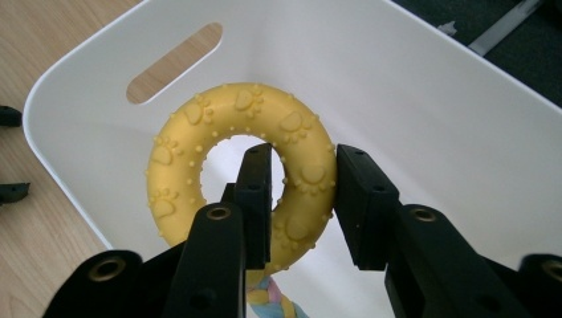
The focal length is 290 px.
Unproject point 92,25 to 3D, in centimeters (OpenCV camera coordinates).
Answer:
(-21.7, -15.4, 33.0)

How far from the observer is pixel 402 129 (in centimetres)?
21.3

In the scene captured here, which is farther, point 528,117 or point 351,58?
point 351,58

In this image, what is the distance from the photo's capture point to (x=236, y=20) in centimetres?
20.5

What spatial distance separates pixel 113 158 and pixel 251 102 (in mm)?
141

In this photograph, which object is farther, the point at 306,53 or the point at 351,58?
the point at 306,53

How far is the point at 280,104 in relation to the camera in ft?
0.31

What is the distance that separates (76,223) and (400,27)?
29.7 centimetres

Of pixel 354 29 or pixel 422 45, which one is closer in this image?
pixel 422 45

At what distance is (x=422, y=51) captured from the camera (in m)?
0.16

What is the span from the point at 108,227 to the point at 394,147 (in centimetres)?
20.3

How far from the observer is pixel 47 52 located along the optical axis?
31.6cm

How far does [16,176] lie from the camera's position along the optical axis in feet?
0.88

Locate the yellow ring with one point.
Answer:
[241, 166]

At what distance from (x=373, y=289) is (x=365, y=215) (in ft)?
0.65

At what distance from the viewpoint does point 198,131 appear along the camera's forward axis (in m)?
0.10

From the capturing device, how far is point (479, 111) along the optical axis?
0.16 m

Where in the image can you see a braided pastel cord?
(272, 301)

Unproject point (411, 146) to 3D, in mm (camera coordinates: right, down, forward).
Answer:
(99, -9, 218)
